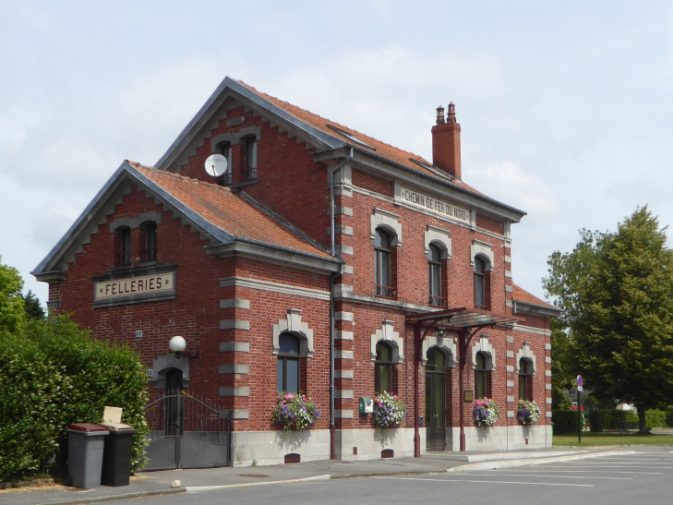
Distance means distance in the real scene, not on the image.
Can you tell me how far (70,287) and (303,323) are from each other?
22.0 feet

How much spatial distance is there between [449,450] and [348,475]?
845 centimetres

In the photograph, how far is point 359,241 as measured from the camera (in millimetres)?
21750

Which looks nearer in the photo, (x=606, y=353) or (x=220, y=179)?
(x=220, y=179)

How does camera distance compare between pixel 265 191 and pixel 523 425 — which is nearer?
pixel 265 191

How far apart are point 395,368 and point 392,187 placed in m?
5.06

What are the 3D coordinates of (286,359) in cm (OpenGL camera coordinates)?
(-120, -259, -1976)

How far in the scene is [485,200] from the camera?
1045 inches

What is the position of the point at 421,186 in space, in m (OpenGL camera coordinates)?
(2.48, 1.94, -23.89)

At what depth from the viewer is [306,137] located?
2200 centimetres

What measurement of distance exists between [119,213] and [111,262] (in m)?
1.29

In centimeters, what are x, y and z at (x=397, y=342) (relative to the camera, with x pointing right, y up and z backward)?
(168, -247, -2258)

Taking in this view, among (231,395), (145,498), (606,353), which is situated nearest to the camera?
(145,498)

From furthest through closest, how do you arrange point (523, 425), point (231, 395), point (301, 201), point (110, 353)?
1. point (523, 425)
2. point (301, 201)
3. point (231, 395)
4. point (110, 353)

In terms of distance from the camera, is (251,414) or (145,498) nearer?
(145,498)

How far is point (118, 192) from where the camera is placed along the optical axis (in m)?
21.2

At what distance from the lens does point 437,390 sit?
24.3 metres

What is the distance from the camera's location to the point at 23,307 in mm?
41678

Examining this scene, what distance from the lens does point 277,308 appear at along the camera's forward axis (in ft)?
63.5

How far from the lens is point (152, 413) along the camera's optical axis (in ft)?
64.5

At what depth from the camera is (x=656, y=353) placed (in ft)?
135

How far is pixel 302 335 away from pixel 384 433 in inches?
154

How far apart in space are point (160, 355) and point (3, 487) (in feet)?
22.2
